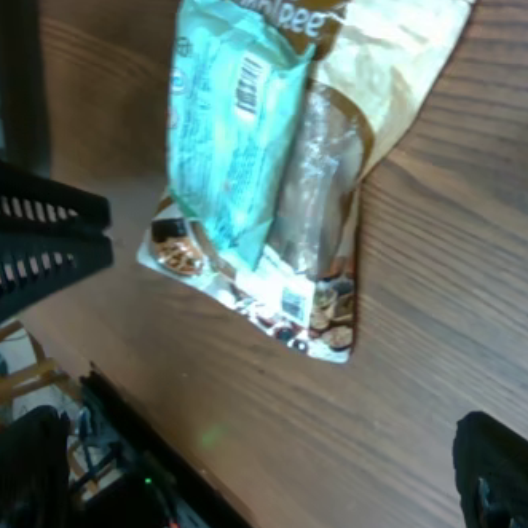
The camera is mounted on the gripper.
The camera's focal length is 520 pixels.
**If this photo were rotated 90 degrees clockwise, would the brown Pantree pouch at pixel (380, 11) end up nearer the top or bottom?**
bottom

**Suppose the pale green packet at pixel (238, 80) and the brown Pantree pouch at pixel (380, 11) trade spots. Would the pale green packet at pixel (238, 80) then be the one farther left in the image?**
no

